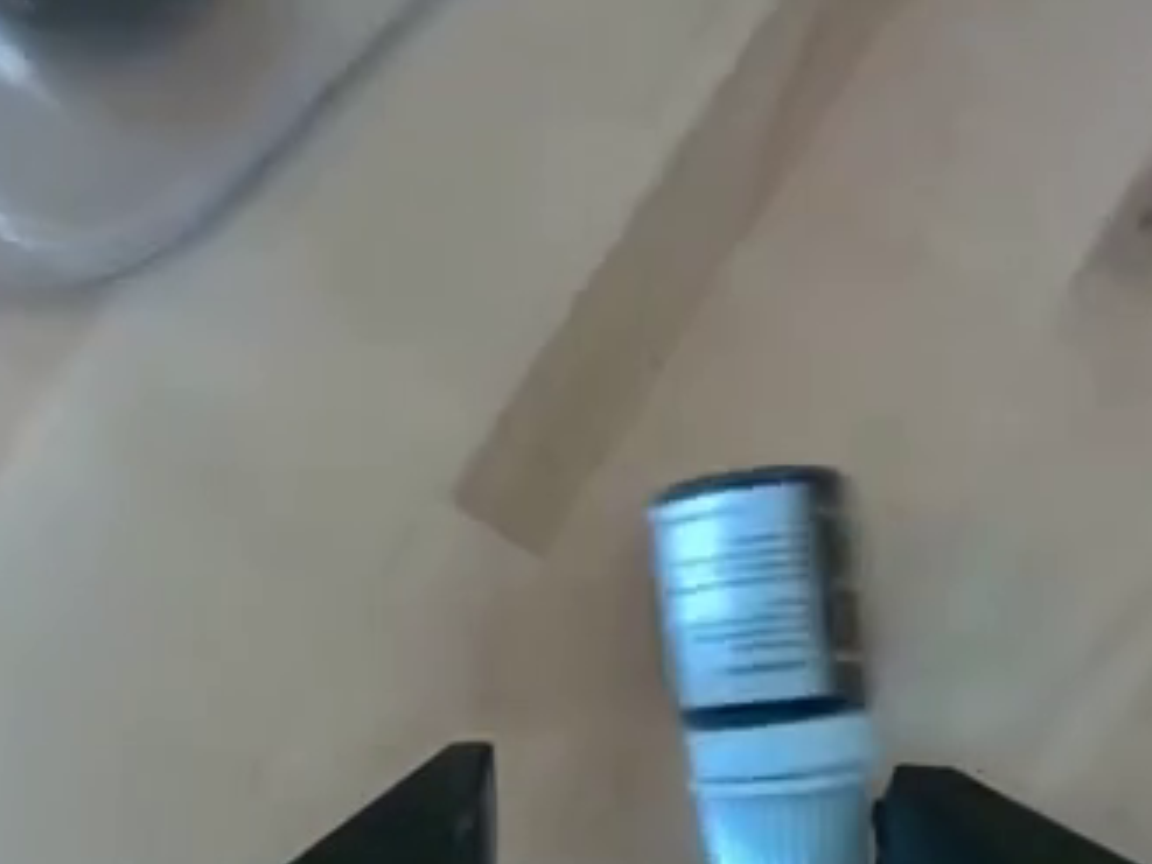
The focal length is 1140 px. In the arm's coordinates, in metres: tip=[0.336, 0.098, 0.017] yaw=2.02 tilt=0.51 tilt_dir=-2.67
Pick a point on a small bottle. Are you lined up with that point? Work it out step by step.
Small bottle: at (751, 526)
Going straight down, the gripper lands at: (698, 799)
Error right in the picture: about 0.005 m
Error up in the picture: about 0.026 m
Picture right, in the arm's axes = (cos(yaw), sin(yaw)) = (cos(2.02), sin(2.02)) = (-0.434, 0.901)
Picture up, in the arm's axes = (-sin(yaw), cos(yaw)) = (-0.901, -0.434)
Move = error right * picture right + error up * picture up = 0.005 * (-0.434, 0.901) + 0.026 * (-0.901, -0.434) = (-0.026, -0.007) m
Goal = tip + move = (0.336, 0.098) + (-0.026, -0.007) = (0.310, 0.091) m
Distance to move = sqrt((-0.026)^2 + (-0.007)^2) = 0.027 m
Lined up (within 0.02 m)? 0.027 >= 0.02, so no
